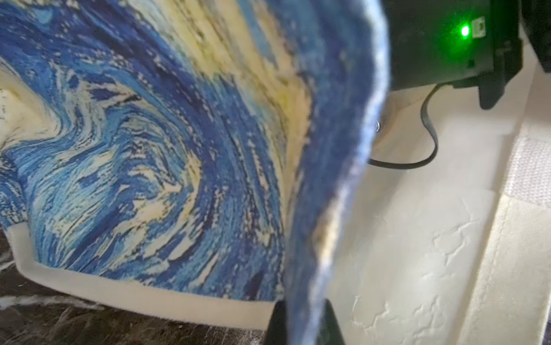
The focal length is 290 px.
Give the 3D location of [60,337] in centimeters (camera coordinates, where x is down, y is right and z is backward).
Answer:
(9.6, -13.4, -20.0)

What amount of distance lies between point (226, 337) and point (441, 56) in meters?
0.22

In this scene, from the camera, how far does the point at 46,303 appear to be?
207 mm

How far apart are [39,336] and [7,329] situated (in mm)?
18

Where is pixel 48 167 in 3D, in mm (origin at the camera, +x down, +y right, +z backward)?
(-4, -149, -205)

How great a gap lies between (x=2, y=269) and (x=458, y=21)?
0.959 feet

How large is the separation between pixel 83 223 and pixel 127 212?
31 mm

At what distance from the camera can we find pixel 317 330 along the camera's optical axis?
0.242 ft

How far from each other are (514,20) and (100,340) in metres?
0.28

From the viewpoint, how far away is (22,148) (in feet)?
0.66

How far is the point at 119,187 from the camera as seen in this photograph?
8.02 inches

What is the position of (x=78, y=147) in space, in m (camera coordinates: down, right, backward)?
(-0.017, -0.129, -0.203)

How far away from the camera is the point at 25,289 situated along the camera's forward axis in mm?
206

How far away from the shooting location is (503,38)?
0.11 metres

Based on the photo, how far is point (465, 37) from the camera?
0.345 ft

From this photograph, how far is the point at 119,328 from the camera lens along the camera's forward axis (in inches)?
8.32

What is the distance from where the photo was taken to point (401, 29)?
4.52 inches
